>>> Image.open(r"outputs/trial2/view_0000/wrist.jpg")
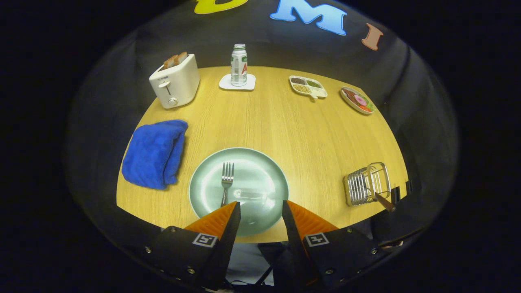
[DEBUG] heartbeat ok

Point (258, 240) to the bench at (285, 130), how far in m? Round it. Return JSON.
{"value_m": 0.31}

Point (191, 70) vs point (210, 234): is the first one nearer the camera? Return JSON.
{"value": false}

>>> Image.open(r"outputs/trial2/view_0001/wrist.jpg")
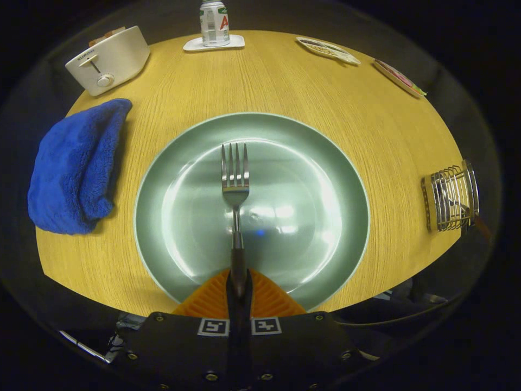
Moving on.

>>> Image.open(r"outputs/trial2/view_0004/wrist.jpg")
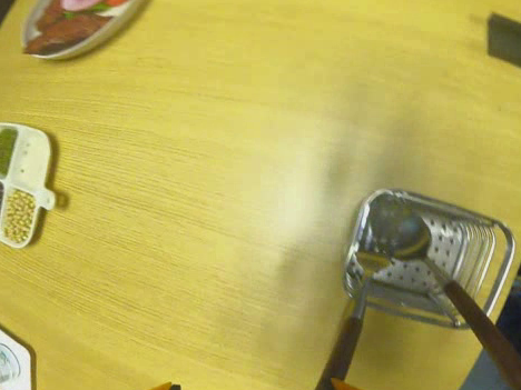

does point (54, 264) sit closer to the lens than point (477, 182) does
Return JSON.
{"value": false}

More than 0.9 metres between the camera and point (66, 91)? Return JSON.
{"value": false}

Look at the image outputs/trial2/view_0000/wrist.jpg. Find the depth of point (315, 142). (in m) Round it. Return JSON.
{"value_m": 0.34}

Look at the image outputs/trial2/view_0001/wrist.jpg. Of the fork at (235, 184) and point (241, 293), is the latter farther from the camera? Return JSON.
{"value": false}

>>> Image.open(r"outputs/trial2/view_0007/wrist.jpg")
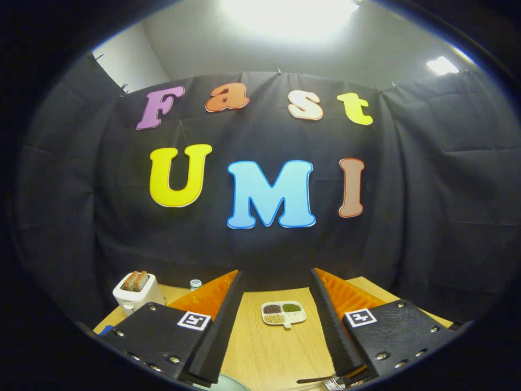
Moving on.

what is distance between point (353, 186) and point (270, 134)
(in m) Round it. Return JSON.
{"value_m": 0.45}

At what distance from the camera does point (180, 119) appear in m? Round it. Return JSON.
{"value_m": 0.65}

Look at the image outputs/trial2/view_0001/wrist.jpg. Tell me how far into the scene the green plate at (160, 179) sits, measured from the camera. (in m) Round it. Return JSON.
{"value_m": 0.13}

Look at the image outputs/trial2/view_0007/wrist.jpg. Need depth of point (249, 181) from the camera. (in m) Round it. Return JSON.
{"value_m": 0.67}

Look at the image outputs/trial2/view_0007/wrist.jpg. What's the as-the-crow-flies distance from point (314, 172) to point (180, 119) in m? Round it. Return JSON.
{"value_m": 0.65}

